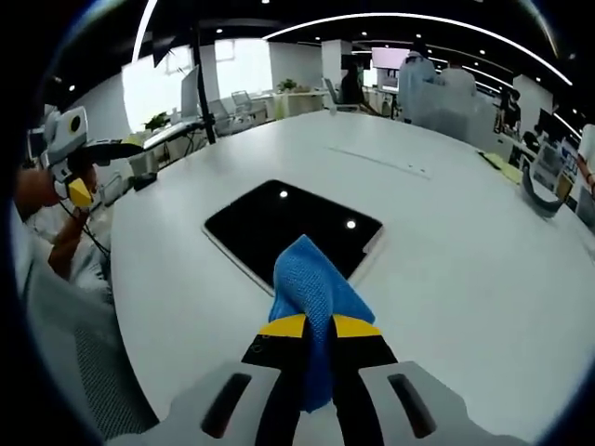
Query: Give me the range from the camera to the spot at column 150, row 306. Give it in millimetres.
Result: 174 mm
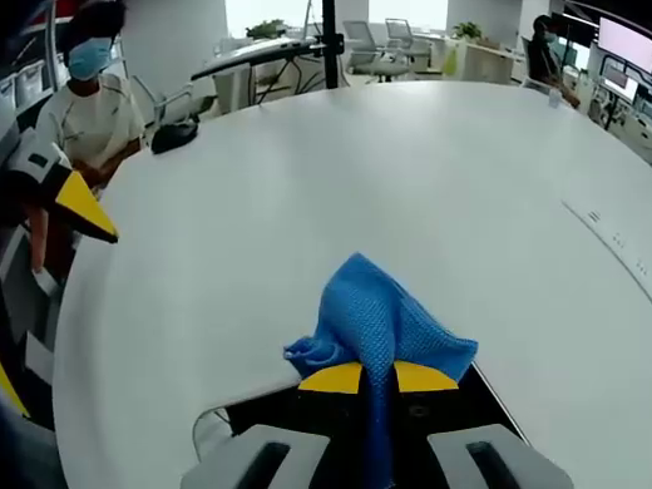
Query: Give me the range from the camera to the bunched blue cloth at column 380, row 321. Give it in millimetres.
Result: 116 mm
